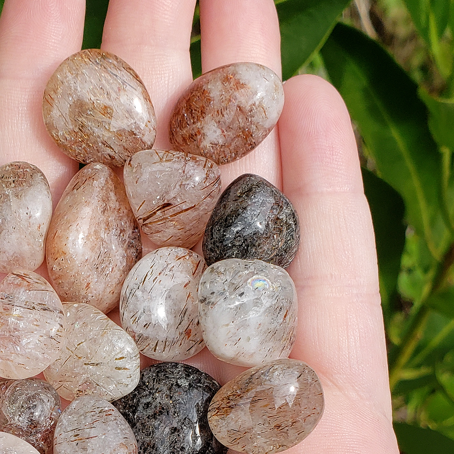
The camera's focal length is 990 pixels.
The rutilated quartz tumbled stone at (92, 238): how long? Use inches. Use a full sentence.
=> In real life, the rutilated quartz tumbled stone at (92, 238) is about 1.1 inches long.
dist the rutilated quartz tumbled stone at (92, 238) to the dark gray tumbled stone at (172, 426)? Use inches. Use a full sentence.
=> Between the rutilated quartz tumbled stone at (92, 238) and the dark gray tumbled stone at (172, 426), the distance is 1.5 inches.
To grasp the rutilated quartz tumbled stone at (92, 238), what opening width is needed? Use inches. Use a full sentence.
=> Width-wise, the rutilated quartz tumbled stone at (92, 238) comes in at 0.7 inches.
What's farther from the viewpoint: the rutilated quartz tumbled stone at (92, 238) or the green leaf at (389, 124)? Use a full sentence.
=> Between the rutilated quartz tumbled stone at (92, 238) and the green leaf at (389, 124), the more distant from the lens is the green leaf.
